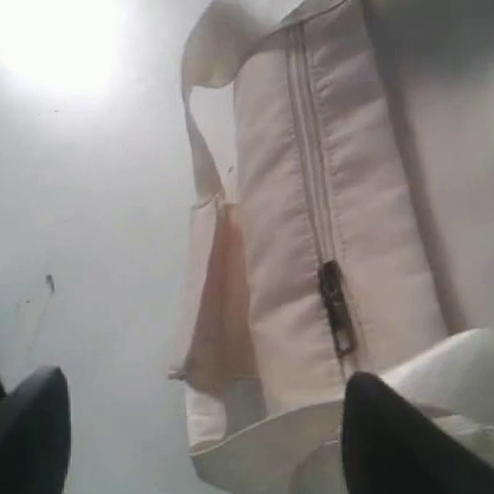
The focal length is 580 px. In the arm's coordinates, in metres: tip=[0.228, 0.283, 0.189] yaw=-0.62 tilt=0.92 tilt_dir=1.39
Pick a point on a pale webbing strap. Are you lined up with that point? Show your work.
Pale webbing strap: at (233, 26)
Spot straight below the gripper: (332, 463)
Error right in the picture ≈ -0.032 m
Error up in the picture ≈ 0.214 m
Picture right, in the arm's axes = (cos(yaw), sin(yaw)) = (cos(-0.62), sin(-0.62)) = (0.814, -0.581)
Picture up, in the arm's axes = (-sin(yaw), cos(yaw)) = (0.581, 0.814)
Move = error right × picture right + error up × picture up = -0.032 × (0.814, -0.581) + 0.214 × (0.581, 0.814) = (0.098, 0.193) m
New position = tip + move = (0.228, 0.283) + (0.098, 0.193) = (0.326, 0.476) m
Distance to move = √(0.098² + 0.193²) = 0.216 m
Lined up (within 0.02 m)? 0.216 ≥ 0.02, so no
